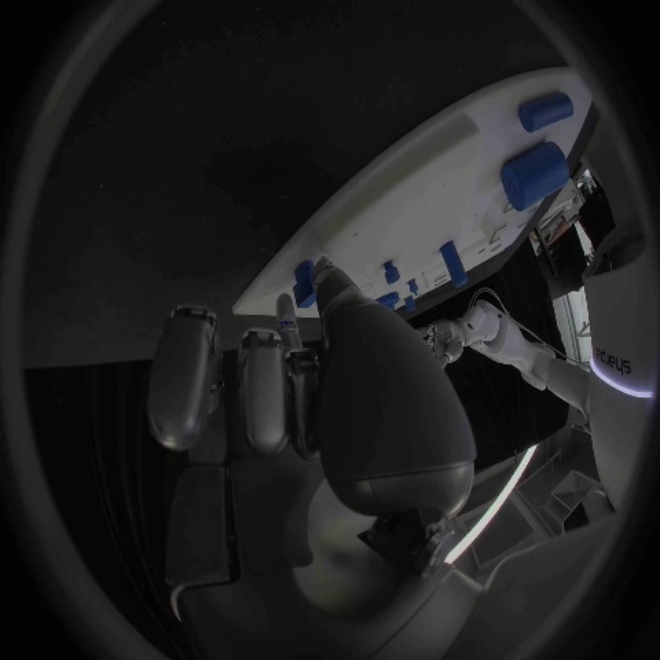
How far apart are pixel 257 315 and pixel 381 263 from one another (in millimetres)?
150

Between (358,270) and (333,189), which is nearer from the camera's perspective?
(333,189)

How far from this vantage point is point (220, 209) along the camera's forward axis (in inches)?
3.30

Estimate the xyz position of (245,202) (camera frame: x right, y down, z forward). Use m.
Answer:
(-0.044, -0.056, 0.087)

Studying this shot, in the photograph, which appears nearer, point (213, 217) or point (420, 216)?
point (213, 217)

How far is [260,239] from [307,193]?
4.1 centimetres

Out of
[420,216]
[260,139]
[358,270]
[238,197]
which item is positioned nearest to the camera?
[260,139]

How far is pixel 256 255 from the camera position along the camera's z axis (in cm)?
12.7

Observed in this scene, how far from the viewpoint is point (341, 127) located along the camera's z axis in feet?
0.221

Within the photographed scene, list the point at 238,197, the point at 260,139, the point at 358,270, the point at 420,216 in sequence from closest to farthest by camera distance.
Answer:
1. the point at 260,139
2. the point at 238,197
3. the point at 420,216
4. the point at 358,270

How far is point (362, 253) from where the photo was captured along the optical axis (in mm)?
132

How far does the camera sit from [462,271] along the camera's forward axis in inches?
5.93

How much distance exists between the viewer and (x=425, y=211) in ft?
0.343

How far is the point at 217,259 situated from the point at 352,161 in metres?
0.101

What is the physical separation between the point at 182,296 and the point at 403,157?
0.178 metres

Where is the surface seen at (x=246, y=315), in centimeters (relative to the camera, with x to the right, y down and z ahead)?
(-9.2, -1.3, 20.7)

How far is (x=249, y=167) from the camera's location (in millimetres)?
71

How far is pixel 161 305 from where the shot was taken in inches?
4.89

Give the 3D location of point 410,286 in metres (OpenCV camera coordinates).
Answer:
(0.142, -0.056, 0.282)

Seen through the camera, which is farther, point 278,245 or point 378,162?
point 278,245

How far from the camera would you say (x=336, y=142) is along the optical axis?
0.242 feet

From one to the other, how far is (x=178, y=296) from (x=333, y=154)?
0.477 feet

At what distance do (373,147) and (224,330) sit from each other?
22.4 cm
